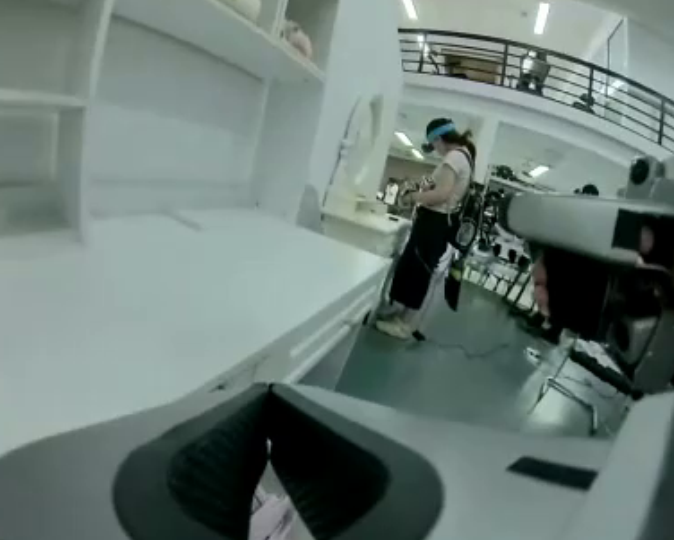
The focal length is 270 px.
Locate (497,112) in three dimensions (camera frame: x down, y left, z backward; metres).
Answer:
(-2.071, -2.316, -3.304)

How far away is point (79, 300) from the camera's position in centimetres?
22.7

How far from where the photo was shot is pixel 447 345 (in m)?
2.25

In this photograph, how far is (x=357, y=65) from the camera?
1369 mm

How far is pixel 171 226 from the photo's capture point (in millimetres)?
551

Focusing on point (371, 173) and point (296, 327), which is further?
point (371, 173)

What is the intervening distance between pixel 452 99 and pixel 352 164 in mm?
2969

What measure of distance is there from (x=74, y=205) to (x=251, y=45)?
1.892 ft

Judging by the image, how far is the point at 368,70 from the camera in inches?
59.42

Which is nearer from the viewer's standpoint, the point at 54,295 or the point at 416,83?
the point at 54,295

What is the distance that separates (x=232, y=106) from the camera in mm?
746

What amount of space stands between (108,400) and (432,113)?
478.0cm

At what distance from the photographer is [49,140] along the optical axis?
317 mm

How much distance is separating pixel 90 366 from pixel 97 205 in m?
0.54

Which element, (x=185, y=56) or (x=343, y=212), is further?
(x=343, y=212)

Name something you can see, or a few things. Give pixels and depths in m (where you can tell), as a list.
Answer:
- umbrella (275, 522)
- person (427, 232): 1.810 m

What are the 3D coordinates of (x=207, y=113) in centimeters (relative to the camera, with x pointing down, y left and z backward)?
(-47.9, 37.5, -67.4)

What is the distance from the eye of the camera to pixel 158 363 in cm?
21.2
